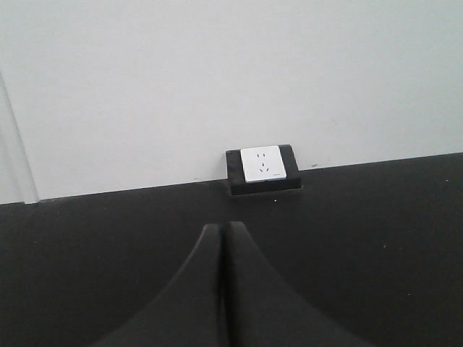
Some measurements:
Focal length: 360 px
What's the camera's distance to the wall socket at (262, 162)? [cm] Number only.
76.2
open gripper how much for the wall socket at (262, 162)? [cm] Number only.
8.4
